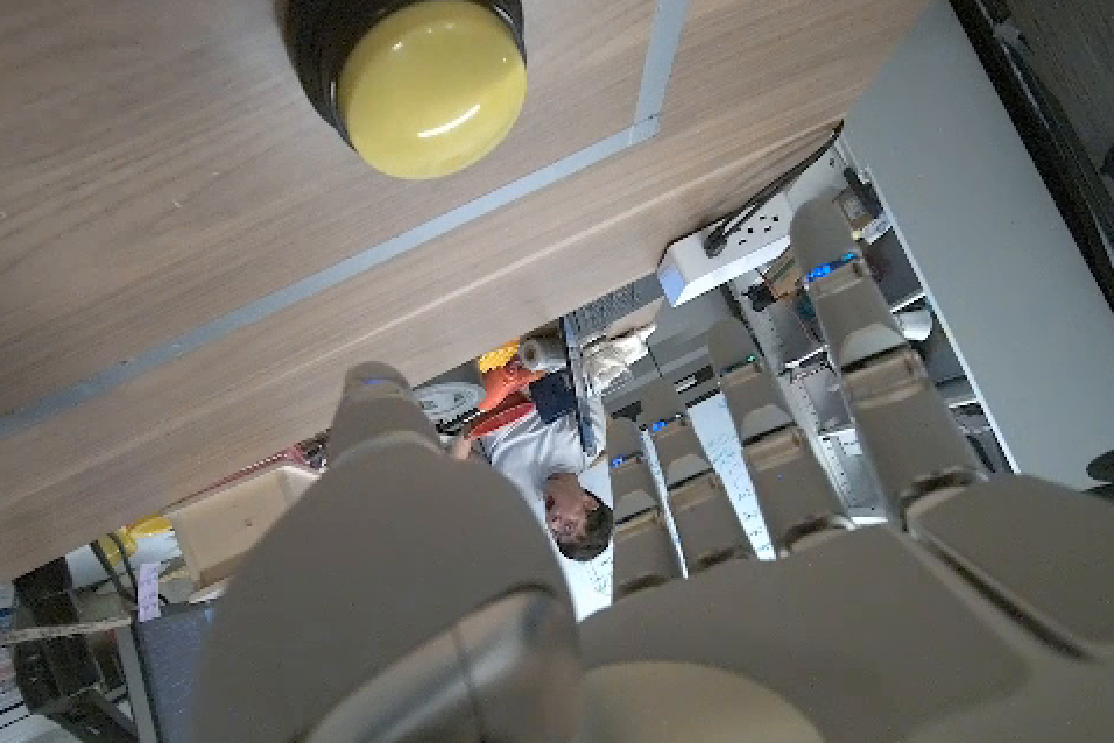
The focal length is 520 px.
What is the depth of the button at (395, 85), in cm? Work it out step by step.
Physical size ≈ 8.0 cm
Endpoints: (301, 85), (525, 85)
Size in the image = 525 − 301 = 224 px
Distance from the camera = focal length × physical size ÷ size in the image = 520 × 8.0 ÷ 224 = 18.6 cm
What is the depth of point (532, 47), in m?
0.23
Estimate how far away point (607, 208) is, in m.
0.41
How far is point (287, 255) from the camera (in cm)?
28.1
